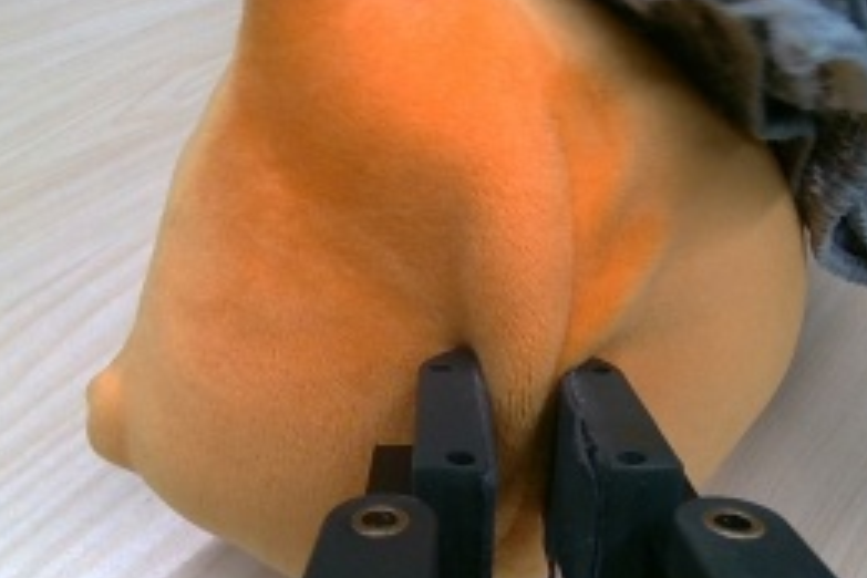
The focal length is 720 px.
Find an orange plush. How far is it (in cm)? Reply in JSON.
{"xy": [463, 181], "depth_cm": 10.7}
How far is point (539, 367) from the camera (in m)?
0.096
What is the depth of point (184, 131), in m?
0.271
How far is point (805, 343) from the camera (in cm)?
23.1
